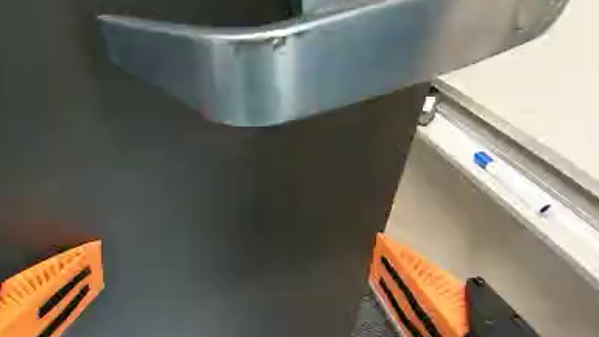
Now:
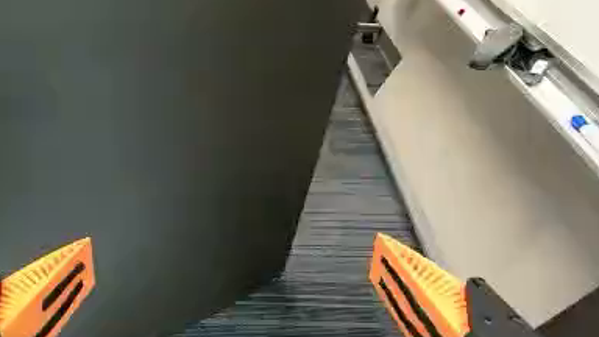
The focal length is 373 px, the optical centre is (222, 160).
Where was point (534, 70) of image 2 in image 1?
[425, 109]
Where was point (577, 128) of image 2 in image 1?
[484, 167]
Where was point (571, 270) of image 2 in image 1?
[525, 303]
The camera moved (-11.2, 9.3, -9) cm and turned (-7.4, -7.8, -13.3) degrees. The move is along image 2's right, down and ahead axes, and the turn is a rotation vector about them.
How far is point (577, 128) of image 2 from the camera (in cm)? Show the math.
In image 1: (484, 167)
Lens distortion: too large to triangulate
Estimated depth ≈ 58.6 cm
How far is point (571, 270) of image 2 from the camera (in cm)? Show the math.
In image 1: (525, 303)
Lens distortion: too large to triangulate
Estimated depth ≈ 73.6 cm
